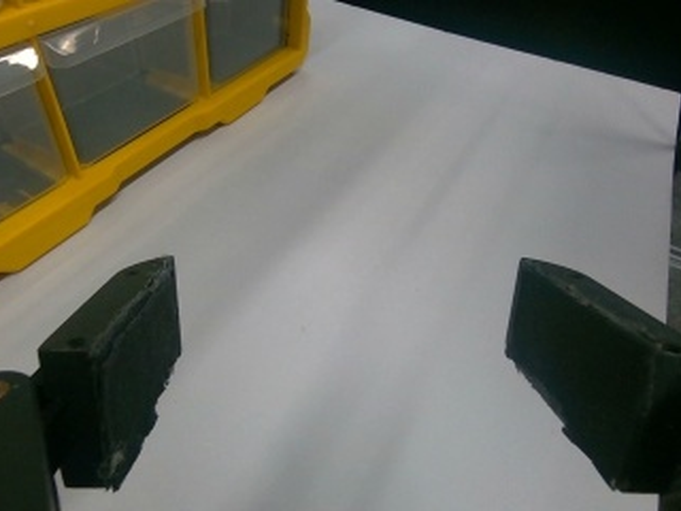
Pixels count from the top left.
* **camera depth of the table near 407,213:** 13 inches.
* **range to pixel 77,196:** 10 inches.
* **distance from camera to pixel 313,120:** 15 inches.
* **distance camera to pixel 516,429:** 9 inches.
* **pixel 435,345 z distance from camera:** 10 inches.
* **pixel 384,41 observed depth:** 21 inches.
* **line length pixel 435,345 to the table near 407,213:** 4 inches.
